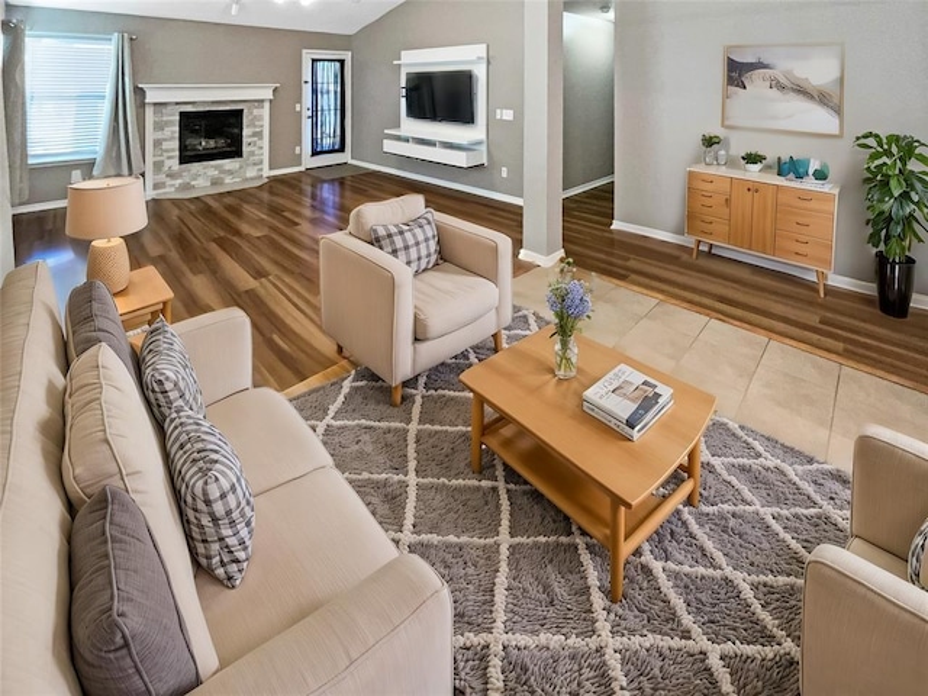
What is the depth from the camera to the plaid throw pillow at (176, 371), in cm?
159.5
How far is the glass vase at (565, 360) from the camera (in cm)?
229.3
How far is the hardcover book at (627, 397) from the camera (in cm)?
207.2
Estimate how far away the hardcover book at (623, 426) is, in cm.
200.8
